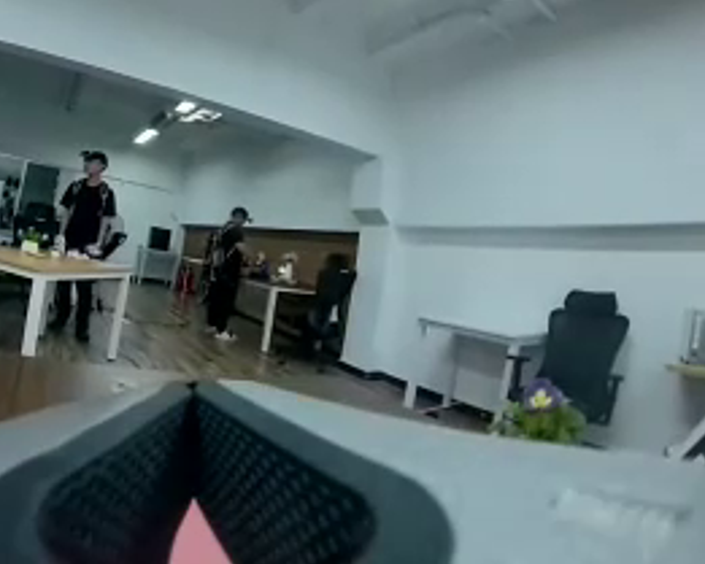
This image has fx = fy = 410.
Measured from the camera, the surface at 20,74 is 3.098 m away.
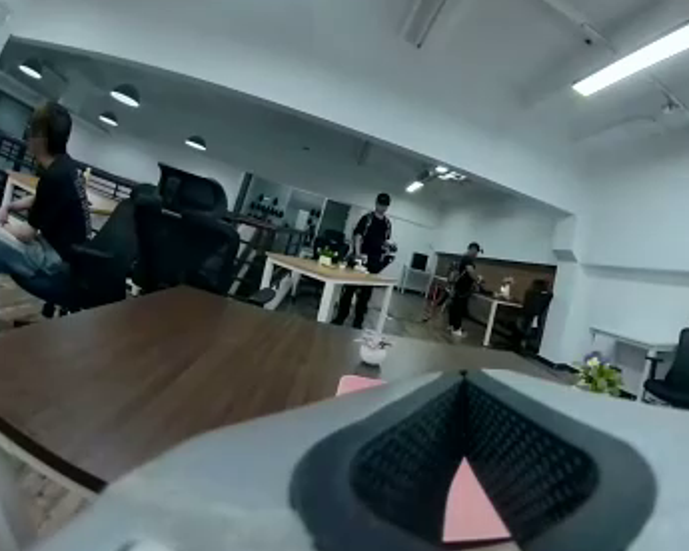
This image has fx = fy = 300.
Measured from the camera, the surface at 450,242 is 5.403 m away.
